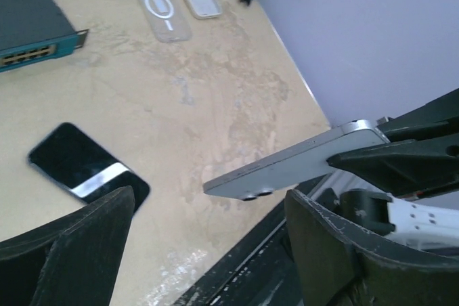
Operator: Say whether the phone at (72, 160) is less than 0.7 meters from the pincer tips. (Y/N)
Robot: Y.
